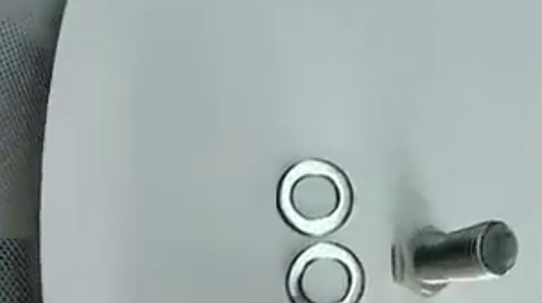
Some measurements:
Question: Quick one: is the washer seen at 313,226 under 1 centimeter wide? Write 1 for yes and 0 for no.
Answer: 0

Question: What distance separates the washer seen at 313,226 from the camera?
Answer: Roughly 0.174 meters.

